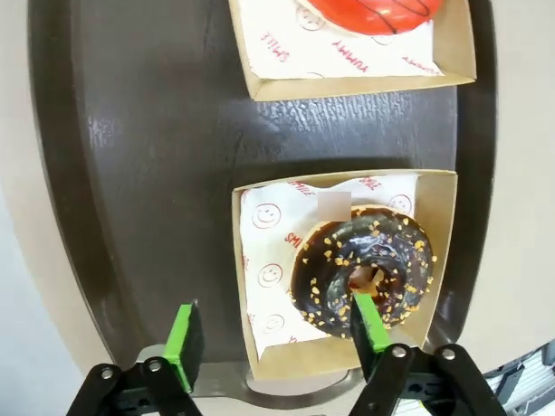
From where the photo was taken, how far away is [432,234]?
8.00 inches

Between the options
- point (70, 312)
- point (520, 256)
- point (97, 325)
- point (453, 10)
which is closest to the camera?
point (453, 10)

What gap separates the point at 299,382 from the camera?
249 mm

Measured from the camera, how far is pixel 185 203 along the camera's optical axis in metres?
0.20

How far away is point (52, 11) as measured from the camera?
0.462 feet

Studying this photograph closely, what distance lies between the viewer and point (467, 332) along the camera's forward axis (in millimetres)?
274

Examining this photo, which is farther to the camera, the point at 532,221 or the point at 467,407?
the point at 532,221

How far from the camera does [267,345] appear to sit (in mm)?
233

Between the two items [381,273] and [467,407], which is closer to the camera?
[467,407]

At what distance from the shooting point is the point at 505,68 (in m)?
0.19

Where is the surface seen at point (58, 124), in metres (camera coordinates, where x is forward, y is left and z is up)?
(0.165, 0.134, 0.051)

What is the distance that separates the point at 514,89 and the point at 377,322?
0.22 m

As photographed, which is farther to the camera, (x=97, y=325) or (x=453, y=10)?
(x=97, y=325)

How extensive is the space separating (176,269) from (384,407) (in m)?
0.18

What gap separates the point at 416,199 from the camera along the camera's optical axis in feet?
0.68

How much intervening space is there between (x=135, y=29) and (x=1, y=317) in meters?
0.29

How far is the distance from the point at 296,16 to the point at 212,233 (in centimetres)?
14.4

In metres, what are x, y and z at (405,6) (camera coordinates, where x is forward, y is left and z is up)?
(0.137, -0.065, 0.103)

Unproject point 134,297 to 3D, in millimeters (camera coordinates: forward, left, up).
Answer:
(224, 107, -68)

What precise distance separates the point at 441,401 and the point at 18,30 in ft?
1.00

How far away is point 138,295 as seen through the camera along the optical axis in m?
0.22

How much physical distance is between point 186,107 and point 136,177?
0.180 feet

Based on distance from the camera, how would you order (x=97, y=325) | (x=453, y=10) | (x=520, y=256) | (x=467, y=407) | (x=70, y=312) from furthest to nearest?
(x=520, y=256), (x=70, y=312), (x=97, y=325), (x=453, y=10), (x=467, y=407)
